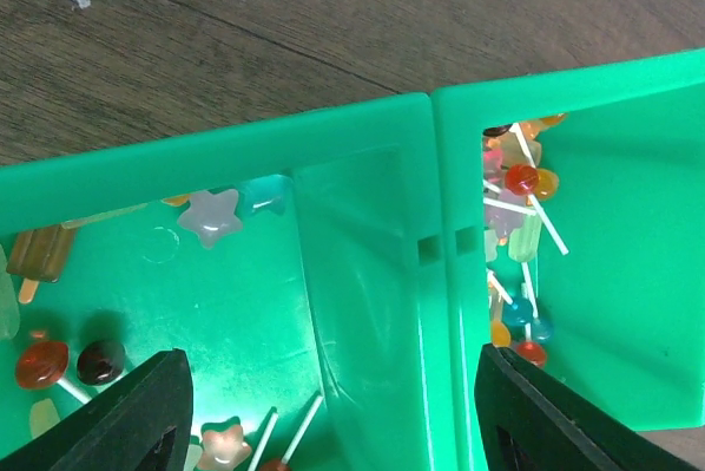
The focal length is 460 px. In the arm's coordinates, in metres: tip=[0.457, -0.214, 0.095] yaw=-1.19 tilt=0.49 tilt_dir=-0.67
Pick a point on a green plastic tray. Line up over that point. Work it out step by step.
Green plastic tray: pixel (349, 296)
Going straight down, the gripper lands at: (240, 262)
Error right in the picture ≈ 0.025 m
Error up in the picture ≈ -0.004 m
Picture right, in the arm's axes = (cos(yaw), sin(yaw)) = (cos(-1.19), sin(-1.19)) = (0.372, -0.928)
Picture up, in the arm's axes = (-sin(yaw), cos(yaw)) = (0.928, 0.372)
Move = error right * picture right + error up * picture up = 0.025 * (0.372, -0.928) + (-0.004) * (0.928, 0.372) = (0.006, -0.025) m
Goal = tip + move = (0.457, -0.214) + (0.006, -0.025) = (0.463, -0.239) m
Distance to move = sqrt(0.006^2 + (-0.025)^2) = 0.026 m
Already lined up (within 0.02 m)? 0.026 >= 0.02, so no
